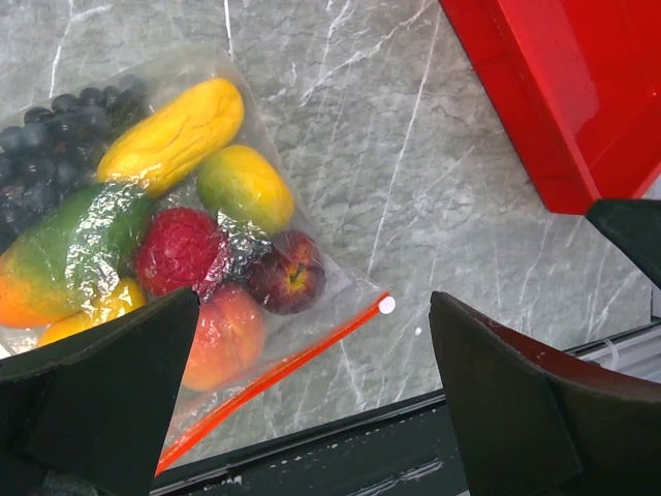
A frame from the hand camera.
grip width for the food at pixel (x=161, y=149)	4.3 cm
length of the food at pixel (x=161, y=149)	10.7 cm
the food at pixel (x=161, y=149) depth (from camera)	27.0 cm
